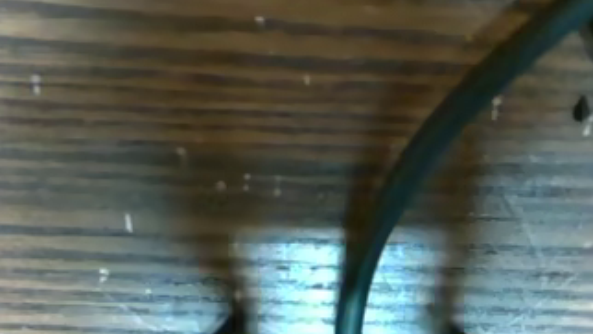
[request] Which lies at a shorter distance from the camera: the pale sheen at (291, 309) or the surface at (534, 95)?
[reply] Should be the surface at (534, 95).
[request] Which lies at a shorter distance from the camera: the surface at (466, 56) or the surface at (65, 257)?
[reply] Should be the surface at (466, 56).
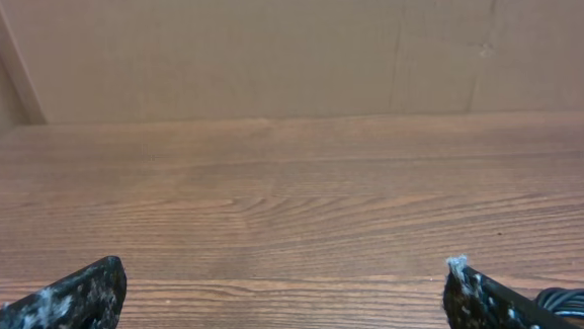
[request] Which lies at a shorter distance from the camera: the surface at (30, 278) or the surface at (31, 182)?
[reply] Should be the surface at (30, 278).
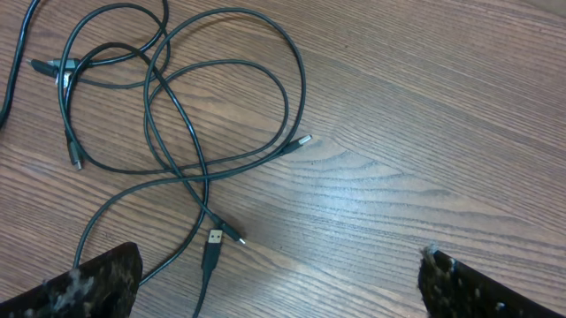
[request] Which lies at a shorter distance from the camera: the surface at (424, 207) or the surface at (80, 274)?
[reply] Should be the surface at (80, 274).
